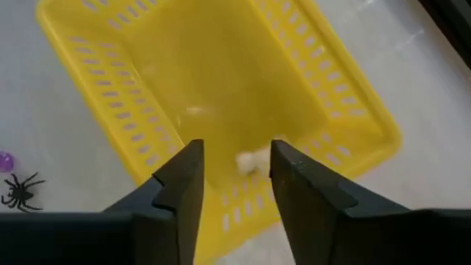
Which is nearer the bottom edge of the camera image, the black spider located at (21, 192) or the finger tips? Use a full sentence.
The black spider located at (21, 192) is nearer the bottom of the camera image than the finger tips.
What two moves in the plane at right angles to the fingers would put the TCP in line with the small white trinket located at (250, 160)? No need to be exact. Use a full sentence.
Aiming the tool tip at the small white trinket located at (250, 160) without moving forward requires 0.01 meters to the right and 0.03 meters down.
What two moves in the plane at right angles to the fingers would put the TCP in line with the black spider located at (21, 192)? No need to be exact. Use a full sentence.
Aiming the tool tip at the black spider located at (21, 192) without moving forward requires 0.15 meters to the left and 0.07 meters down.
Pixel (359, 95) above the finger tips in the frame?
Yes.
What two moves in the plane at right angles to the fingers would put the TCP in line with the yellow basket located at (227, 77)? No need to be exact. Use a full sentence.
Aiming the tool tip at the yellow basket located at (227, 77) without moving forward requires 0.00 meters to the left and 0.01 meters up.
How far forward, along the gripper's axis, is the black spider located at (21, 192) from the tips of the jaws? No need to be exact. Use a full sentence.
Counting only the direction the gripper points, the black spider located at (21, 192) is ahead of the jaw tips by 0.07 meters.
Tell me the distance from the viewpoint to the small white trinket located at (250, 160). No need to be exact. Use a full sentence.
From where the picture was taken, the small white trinket located at (250, 160) is about 0.17 meters away.
